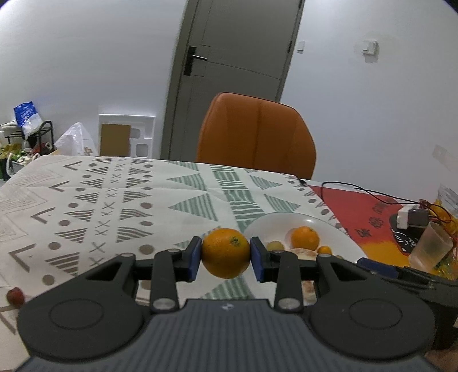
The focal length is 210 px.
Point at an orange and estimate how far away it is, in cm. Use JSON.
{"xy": [226, 253], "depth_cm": 12.7}
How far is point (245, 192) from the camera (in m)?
0.415
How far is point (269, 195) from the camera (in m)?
0.429
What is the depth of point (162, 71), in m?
1.328
